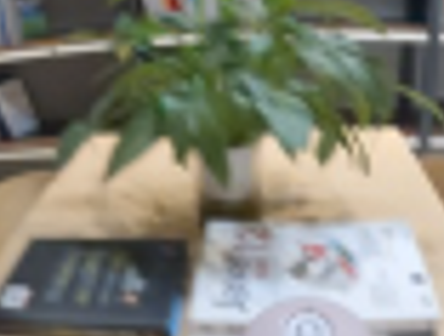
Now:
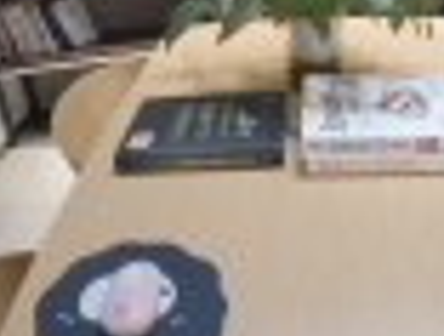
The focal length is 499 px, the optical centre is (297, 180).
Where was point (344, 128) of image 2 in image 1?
[244, 304]
